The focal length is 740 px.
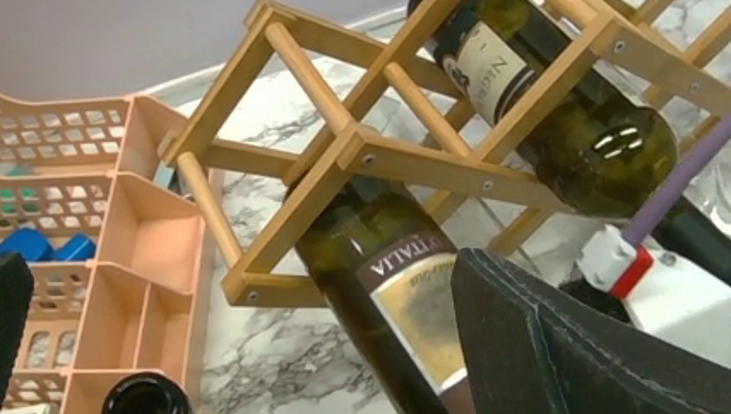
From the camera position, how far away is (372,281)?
14.65 inches

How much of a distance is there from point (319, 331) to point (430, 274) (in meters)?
0.215

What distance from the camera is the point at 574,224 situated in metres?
0.610

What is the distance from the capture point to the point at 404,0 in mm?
776

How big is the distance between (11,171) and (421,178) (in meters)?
0.428

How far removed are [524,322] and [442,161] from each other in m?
0.291

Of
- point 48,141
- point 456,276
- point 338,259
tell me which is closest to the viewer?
point 456,276

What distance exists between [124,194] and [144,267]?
6.1 cm

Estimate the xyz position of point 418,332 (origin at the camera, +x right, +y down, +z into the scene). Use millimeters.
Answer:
(24, 58, 355)

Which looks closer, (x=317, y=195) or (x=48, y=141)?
(x=317, y=195)

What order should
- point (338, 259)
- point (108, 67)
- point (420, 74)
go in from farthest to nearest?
point (108, 67), point (420, 74), point (338, 259)

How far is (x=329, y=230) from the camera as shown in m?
0.400

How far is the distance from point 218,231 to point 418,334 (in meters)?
0.138

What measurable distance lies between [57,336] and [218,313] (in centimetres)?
12.9

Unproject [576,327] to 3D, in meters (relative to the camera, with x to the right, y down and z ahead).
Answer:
(0.028, 0.016, 0.105)

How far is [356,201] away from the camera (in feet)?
1.317

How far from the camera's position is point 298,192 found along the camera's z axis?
0.385m

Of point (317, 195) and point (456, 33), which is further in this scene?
point (456, 33)

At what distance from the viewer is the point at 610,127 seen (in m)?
0.438

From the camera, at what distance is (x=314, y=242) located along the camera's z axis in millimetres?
405

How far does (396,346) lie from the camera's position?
1.177 ft

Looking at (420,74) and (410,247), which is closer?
(410,247)

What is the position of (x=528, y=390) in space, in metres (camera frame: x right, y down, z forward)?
(0.024, 0.027, 0.115)
